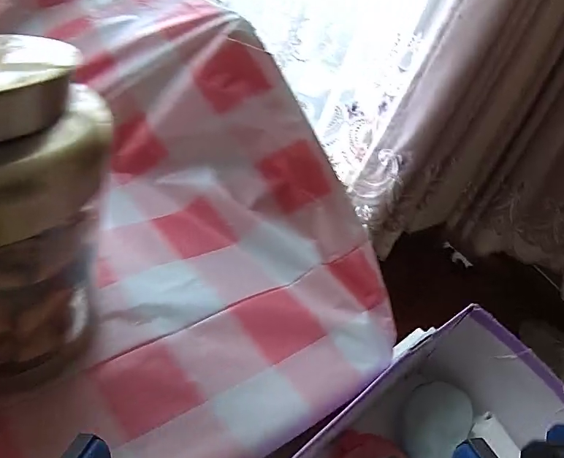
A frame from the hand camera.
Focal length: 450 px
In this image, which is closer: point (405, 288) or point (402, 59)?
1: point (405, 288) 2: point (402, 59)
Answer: 2: point (402, 59)
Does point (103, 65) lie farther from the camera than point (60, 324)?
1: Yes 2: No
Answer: 1: Yes
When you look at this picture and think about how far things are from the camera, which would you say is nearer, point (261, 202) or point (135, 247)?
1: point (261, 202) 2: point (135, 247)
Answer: 2: point (135, 247)
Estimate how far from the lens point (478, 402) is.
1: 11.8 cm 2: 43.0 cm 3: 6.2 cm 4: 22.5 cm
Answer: 2: 43.0 cm
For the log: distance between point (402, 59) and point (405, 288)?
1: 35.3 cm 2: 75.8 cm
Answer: 2: 75.8 cm
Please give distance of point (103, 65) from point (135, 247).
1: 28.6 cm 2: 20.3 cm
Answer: 2: 20.3 cm
